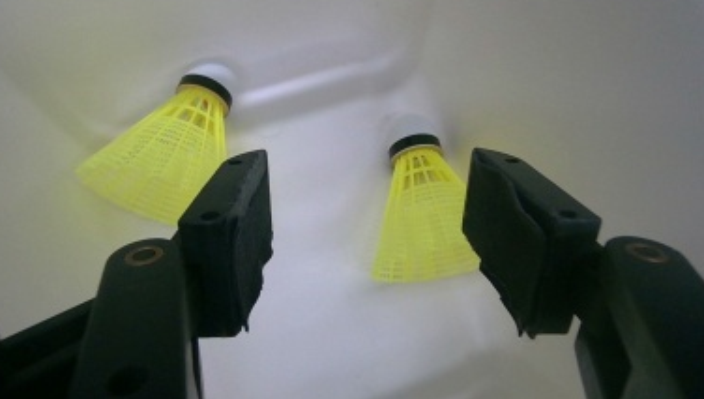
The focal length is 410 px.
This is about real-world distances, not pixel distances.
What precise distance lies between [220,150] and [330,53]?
83 millimetres

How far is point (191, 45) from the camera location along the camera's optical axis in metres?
0.195

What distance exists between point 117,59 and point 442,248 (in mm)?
172

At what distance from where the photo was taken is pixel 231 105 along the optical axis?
19.8 centimetres

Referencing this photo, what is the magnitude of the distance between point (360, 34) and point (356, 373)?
0.585ft

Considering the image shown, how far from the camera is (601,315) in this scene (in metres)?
0.074

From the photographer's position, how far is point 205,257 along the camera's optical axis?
0.251 ft

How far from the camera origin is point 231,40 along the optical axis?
20.2cm

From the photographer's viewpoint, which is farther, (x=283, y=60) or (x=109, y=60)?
(x=283, y=60)

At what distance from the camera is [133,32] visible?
17.9 cm

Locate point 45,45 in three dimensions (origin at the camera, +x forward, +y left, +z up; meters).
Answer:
(0.172, 0.134, 0.067)

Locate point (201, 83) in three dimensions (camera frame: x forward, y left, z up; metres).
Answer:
(0.186, 0.070, 0.054)

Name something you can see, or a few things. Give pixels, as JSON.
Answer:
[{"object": "white bin", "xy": [527, 57]}]

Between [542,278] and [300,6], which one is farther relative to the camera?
[300,6]

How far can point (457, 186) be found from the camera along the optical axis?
0.602 feet

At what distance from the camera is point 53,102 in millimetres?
184

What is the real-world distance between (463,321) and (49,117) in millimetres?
231

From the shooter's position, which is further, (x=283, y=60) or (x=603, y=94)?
(x=283, y=60)
